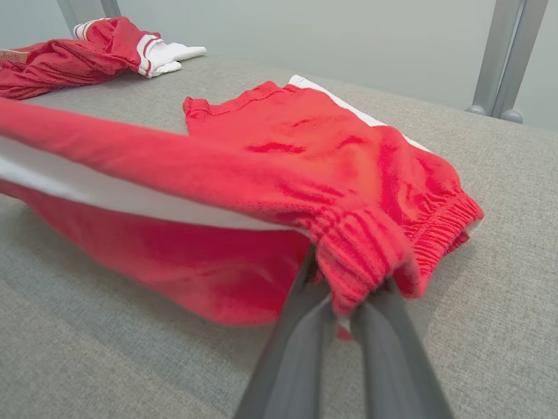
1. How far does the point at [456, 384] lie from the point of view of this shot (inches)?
Roughly 6.5 inches.
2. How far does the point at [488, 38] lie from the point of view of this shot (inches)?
Roughly 21.2 inches.
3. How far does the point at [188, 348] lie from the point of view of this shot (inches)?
Roughly 7.9 inches.
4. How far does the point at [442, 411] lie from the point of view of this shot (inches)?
Roughly 2.1 inches.
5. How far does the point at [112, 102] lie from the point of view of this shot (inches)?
Roughly 16.8 inches.
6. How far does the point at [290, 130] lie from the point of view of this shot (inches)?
Roughly 12.5 inches.
